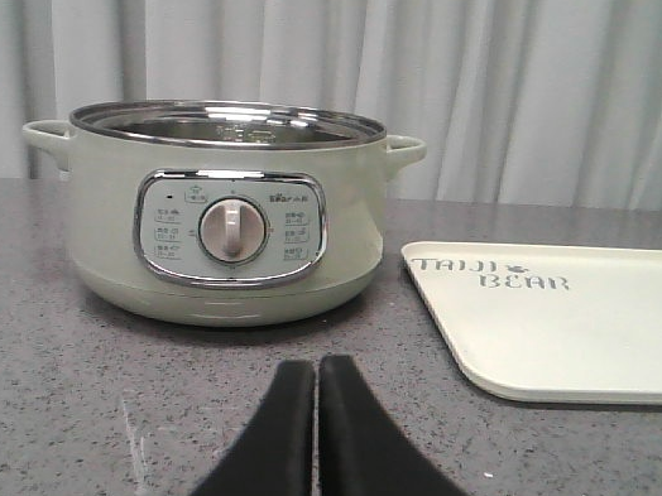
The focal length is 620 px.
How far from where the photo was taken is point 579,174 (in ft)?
2.836

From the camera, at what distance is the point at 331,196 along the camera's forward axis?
41.0 cm

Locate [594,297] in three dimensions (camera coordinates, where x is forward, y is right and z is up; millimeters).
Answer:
(535, 219, -41)

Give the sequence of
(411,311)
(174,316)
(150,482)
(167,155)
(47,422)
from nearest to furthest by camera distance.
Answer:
1. (150,482)
2. (47,422)
3. (167,155)
4. (174,316)
5. (411,311)

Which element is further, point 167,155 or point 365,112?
point 365,112

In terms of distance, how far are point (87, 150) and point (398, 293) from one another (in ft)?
0.875

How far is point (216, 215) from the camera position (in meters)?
0.373

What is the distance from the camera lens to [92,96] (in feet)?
2.570

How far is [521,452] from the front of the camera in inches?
13.12

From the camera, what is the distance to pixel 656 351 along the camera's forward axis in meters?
0.440

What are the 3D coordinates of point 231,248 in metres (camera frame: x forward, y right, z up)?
(0.373, -0.059, 0.000)

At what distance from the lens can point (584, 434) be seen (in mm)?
351

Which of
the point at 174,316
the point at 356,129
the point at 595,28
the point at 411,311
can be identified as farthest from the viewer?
the point at 595,28

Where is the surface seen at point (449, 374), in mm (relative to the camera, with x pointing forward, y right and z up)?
(403, 75, -80)

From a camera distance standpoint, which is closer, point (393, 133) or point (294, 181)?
point (294, 181)

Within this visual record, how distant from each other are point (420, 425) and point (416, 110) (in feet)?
1.851

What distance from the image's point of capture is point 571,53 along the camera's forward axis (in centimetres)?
79.5

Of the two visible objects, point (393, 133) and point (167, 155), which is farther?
point (393, 133)

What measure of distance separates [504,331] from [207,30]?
21.29 inches

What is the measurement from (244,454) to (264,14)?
747 mm

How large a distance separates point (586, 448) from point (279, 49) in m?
0.592

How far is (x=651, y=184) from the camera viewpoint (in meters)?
0.866

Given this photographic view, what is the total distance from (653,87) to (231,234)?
2.271ft
